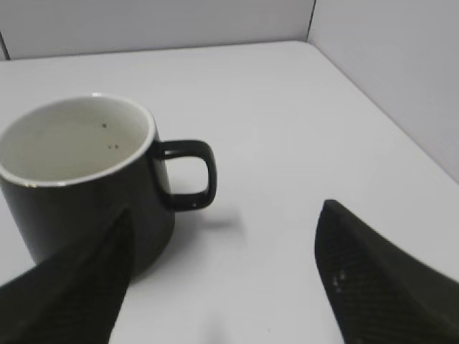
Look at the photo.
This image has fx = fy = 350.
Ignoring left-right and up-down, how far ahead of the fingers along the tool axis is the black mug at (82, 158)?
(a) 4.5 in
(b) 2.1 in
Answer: a
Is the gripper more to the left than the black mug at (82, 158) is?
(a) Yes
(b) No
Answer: b
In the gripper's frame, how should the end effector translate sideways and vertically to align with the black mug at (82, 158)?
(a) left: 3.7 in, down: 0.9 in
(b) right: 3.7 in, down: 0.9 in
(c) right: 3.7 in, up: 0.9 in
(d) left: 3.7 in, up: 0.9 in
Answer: a
